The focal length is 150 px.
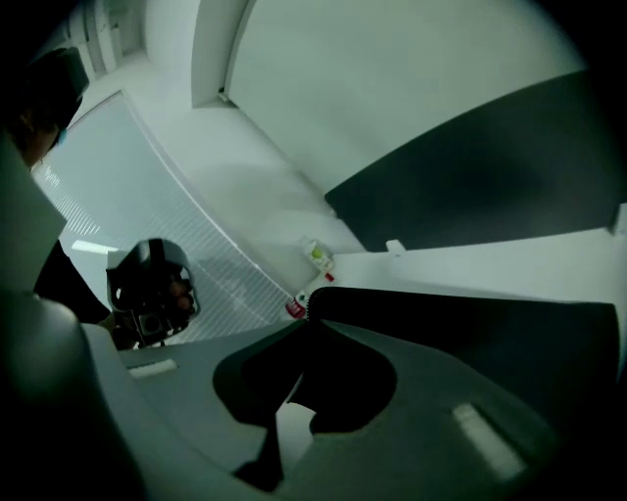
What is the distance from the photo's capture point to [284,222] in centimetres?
59.4

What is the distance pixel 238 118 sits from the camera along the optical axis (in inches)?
20.45

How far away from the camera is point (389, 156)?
21.8 cm

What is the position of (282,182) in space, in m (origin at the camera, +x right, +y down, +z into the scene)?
(-0.127, -0.284, 0.597)

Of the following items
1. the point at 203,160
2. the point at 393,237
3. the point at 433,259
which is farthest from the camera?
the point at 203,160

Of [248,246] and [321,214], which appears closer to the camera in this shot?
[248,246]

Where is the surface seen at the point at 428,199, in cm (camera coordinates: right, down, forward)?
(21.7, -9.2, 22.6)

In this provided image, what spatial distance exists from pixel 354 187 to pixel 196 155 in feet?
2.053

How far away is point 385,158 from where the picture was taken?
0.737 ft

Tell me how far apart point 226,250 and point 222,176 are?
29.5 centimetres

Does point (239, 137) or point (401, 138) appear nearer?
point (401, 138)

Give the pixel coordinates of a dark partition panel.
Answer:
(470, 195)

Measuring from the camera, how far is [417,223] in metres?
0.278

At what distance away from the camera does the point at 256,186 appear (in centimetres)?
55.3

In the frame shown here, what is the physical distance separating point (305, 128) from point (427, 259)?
0.554 meters

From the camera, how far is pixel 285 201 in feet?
1.966

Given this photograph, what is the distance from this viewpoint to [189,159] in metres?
0.435

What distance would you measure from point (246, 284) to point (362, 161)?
0.606 m
